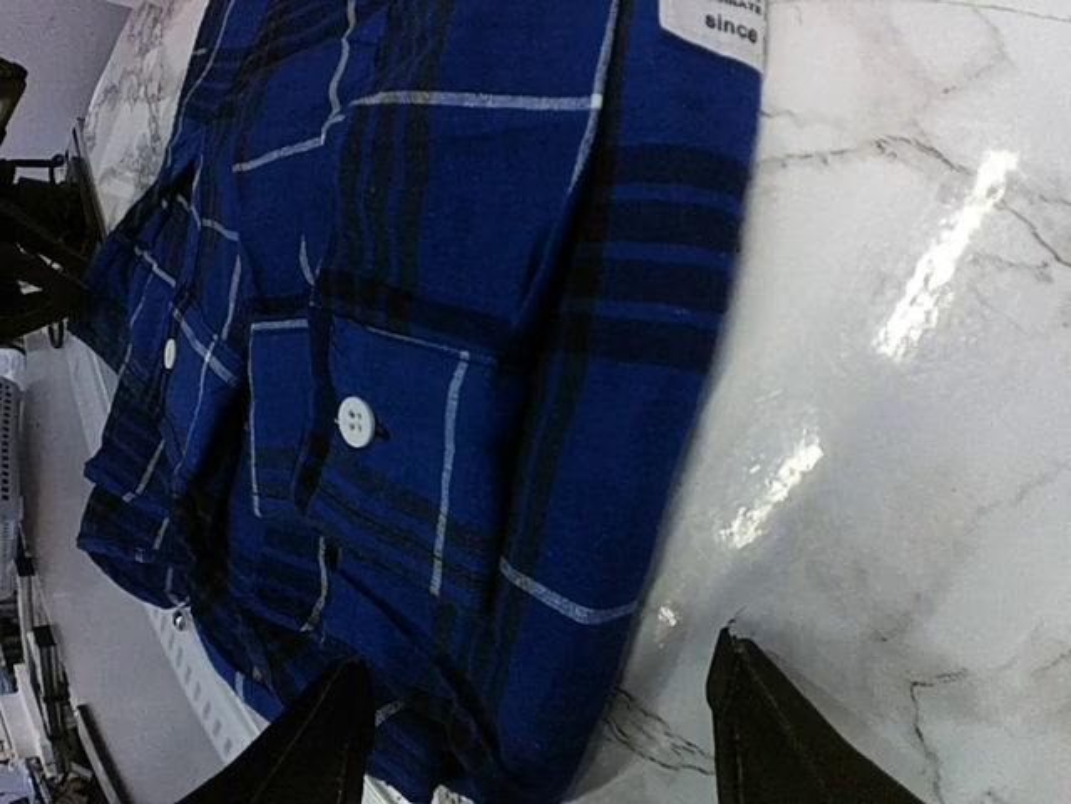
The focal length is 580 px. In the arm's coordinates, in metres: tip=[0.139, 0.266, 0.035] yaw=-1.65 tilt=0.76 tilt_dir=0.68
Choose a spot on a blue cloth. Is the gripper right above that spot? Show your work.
Blue cloth: at (452, 213)
Where the gripper would land: (548, 677)
Error right in the picture ~ -0.019 m
Error up in the picture ~ 0.090 m
Picture right, in the arm's axes = (cos(yaw), sin(yaw)) = (cos(-1.65), sin(-1.65)) = (-0.079, -0.997)
Picture up, in the arm's axes = (-sin(yaw), cos(yaw)) = (0.997, -0.079)
Move = error right * picture right + error up * picture up = -0.019 * (-0.079, -0.997) + 0.090 * (0.997, -0.079) = (0.091, 0.012) m
Target = tip + move = (0.139, 0.266) + (0.091, 0.012) = (0.230, 0.278) m
Distance to move = sqrt(0.091**2 + 0.012**2) = 0.092 m
Lined up (within 0.02 m)? 0.092 >= 0.02, so no
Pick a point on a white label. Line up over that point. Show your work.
White label: at (723, 25)
Where the gripper would land: (548, 677)
Error right in the picture ~ 0.039 m
Error up in the picture ~ 0.121 m
Picture right, in the arm's axes = (cos(yaw), sin(yaw)) = (cos(-1.65), sin(-1.65)) = (-0.079, -0.997)
Picture up, in the arm's axes = (-sin(yaw), cos(yaw)) = (0.997, -0.079)
Move = error right * picture right + error up * picture up = 0.039 * (-0.079, -0.997) + 0.121 * (0.997, -0.079) = (0.118, -0.048) m
Target = tip + move = (0.139, 0.266) + (0.118, -0.048) = (0.257, 0.218) m
Distance to move = sqrt(0.118**2 + (-0.048)**2) = 0.127 m
Lined up before moving (within 0.02 m)? 0.127 >= 0.02, so no
